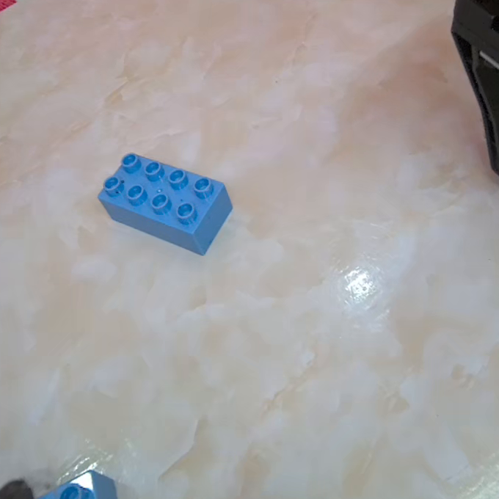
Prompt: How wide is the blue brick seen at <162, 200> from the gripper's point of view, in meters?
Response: about 0.035 m

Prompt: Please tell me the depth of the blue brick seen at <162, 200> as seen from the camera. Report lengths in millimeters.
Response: about 250 mm

